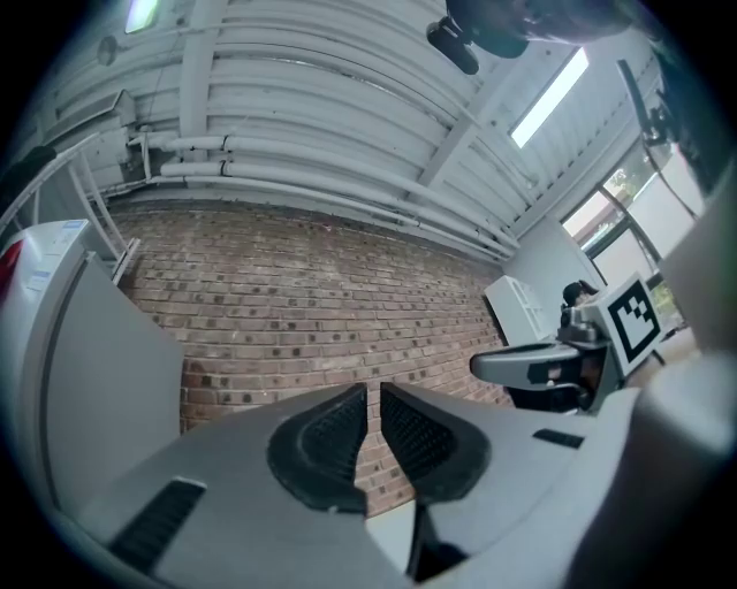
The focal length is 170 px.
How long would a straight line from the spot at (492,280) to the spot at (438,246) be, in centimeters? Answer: 92.3 centimeters
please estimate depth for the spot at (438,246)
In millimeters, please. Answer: 1716 millimeters
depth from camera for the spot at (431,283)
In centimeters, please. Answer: 131.1 centimeters
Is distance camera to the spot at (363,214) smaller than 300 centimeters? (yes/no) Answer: Yes
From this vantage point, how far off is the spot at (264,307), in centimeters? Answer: 71.4 centimeters
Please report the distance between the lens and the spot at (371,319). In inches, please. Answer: 36.2 inches
